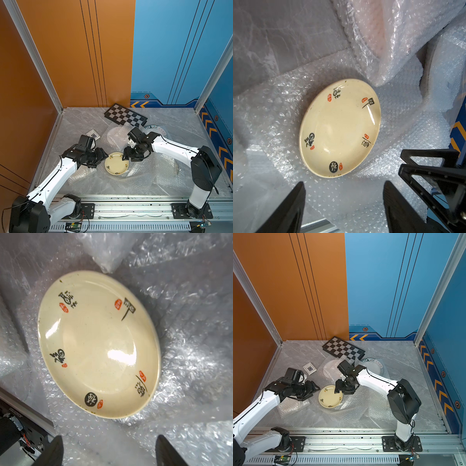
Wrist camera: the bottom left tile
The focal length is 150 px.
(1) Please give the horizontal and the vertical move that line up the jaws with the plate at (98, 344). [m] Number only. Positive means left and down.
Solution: [0.014, -0.021]
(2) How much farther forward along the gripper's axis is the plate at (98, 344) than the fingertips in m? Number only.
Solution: 0.102
